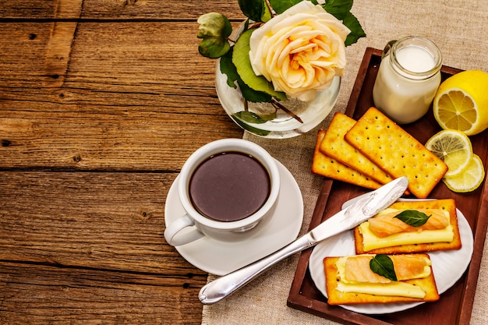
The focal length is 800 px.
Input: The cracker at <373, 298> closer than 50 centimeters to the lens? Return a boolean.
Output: false
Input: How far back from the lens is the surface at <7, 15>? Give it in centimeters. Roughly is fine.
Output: approximately 89 centimeters
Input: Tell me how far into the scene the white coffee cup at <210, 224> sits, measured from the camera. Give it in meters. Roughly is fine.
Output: approximately 0.67 meters
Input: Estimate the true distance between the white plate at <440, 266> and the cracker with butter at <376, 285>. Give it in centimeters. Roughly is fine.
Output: approximately 6 centimeters
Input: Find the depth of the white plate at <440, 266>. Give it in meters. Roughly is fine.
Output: approximately 0.71 meters
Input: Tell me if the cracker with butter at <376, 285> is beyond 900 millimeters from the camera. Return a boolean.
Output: false
